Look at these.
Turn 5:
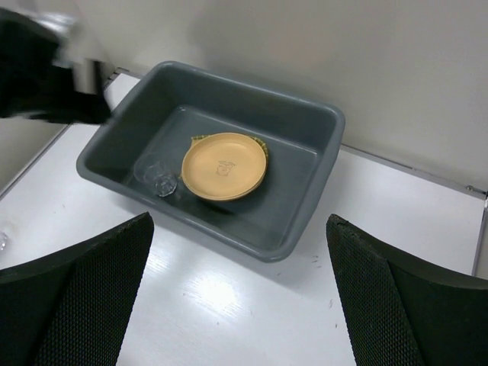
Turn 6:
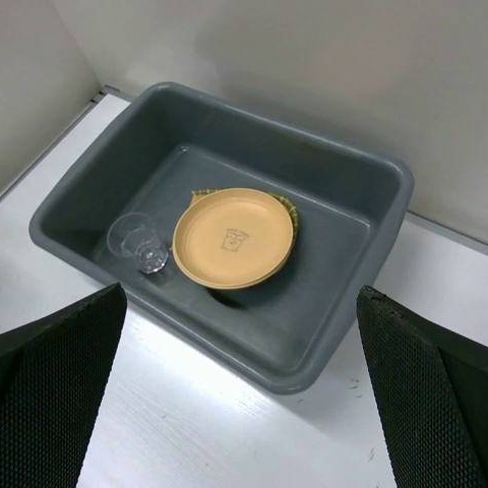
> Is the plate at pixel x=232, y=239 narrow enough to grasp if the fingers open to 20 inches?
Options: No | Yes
Yes
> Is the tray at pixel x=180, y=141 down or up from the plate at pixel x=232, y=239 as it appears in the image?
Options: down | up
up
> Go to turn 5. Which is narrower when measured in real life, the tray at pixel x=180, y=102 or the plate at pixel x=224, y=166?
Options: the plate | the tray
the plate
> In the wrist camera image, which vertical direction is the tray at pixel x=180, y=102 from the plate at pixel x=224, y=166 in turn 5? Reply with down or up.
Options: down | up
up
